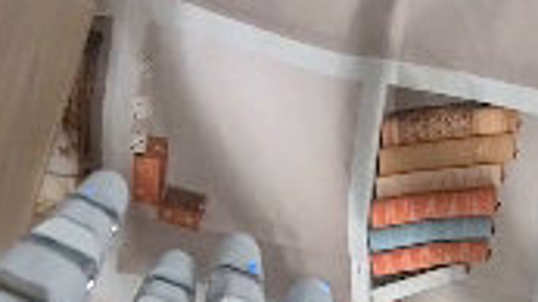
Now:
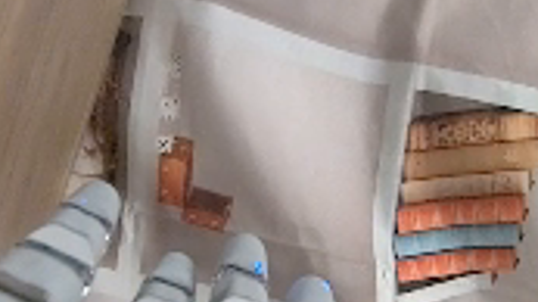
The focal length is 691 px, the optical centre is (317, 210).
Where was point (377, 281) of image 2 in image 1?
[352, 275]
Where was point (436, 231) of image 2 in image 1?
[411, 225]
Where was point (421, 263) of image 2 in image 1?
[396, 256]
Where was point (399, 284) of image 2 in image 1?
[374, 278]
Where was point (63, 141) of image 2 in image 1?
[34, 145]
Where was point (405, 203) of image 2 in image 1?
[380, 198]
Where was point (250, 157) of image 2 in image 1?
[224, 154]
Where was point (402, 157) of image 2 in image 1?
[376, 152]
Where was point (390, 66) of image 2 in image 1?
[363, 62]
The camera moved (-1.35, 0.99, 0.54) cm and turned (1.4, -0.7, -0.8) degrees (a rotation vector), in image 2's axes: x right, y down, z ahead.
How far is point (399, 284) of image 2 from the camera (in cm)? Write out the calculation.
Same point in image 1: (374, 278)
Lens distortion: small, but non-square pixels can throw off triangulation
Estimated depth: about 52.9 cm
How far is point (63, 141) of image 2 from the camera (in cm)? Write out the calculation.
Same point in image 1: (34, 145)
Lens distortion: small, but non-square pixels can throw off triangulation
Estimated depth: about 44.7 cm
